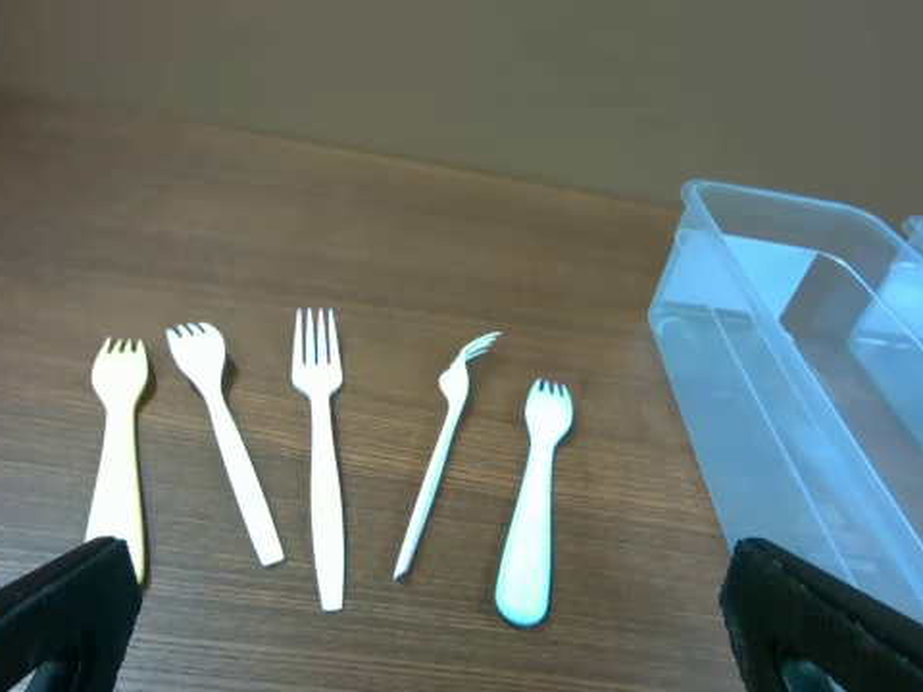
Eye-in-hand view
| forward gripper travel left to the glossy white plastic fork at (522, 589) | 0.118m |
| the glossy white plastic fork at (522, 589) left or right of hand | right |
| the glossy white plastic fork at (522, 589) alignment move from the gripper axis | right by 0.037m, down by 0.132m |
